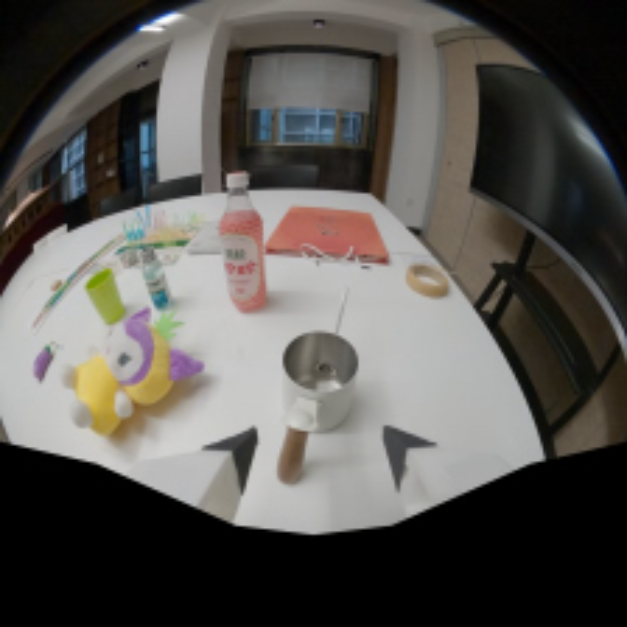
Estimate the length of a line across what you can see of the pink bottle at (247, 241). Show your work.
Actual span ≈ 5.6 cm
Endpoints: (222, 243), (262, 241)
Span in pixels = sqrt((262 - 222)^2 + (243 - 241)^2) = 40 px
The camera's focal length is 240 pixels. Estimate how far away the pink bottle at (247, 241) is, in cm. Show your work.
Depth = focal length * actual span / span in pixels = 240 * 5.6 / 40 = 33.6 cm
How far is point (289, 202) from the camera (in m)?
0.94
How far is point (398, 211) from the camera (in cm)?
265.4
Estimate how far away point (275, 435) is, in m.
0.25
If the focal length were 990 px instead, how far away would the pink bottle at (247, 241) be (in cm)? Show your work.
Depth = focal length * actual span / span in pixels = 990 * 5.6 / 40 = 138.6 cm
